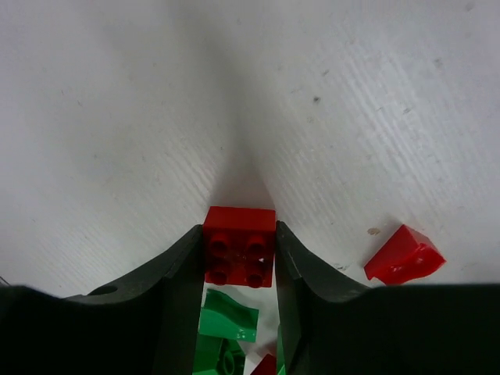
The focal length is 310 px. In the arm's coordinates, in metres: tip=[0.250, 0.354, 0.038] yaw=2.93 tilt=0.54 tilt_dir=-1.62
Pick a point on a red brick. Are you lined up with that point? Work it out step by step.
Red brick: pixel (240, 248)
Going straight down, the gripper lands at: (240, 229)
Error right in the image ~ 0.001 m
Error up in the image ~ -0.004 m
Image right, in the arm's axes = (cos(yaw), sin(yaw)) = (cos(2.93), sin(2.93)) = (-0.978, 0.210)
Image up, in the arm's axes = (-sin(yaw), cos(yaw)) = (-0.210, -0.978)
Move = error right * image right + error up * image up = 0.001 * (-0.978, 0.210) + (-0.004) * (-0.210, -0.978) = (0.000, 0.004) m
New position = tip + move = (0.250, 0.354) + (0.000, 0.004) = (0.250, 0.358) m
Length of the move = sqrt(0.000**2 + 0.004**2) = 0.004 m
Lined up (within 0.02 m)? 0.004 < 0.02, so yes
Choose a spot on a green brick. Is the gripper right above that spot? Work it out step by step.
Green brick: pixel (227, 316)
Going straight down, the gripper lands at: (240, 229)
Error right in the image ~ -0.009 m
Error up in the image ~ -0.053 m
Image right, in the arm's axes = (cos(yaw), sin(yaw)) = (cos(2.93), sin(2.93)) = (-0.978, 0.210)
Image up, in the arm's axes = (-sin(yaw), cos(yaw)) = (-0.210, -0.978)
Move = error right * image right + error up * image up = -0.009 * (-0.978, 0.210) + (-0.053) * (-0.210, -0.978) = (0.020, 0.050) m
New position = tip + move = (0.250, 0.354) + (0.020, 0.050) = (0.270, 0.404) m
Length of the move = sqrt(0.020**2 + 0.050**2) = 0.054 m
Lined up (within 0.02 m)? 0.054 >= 0.02, so no
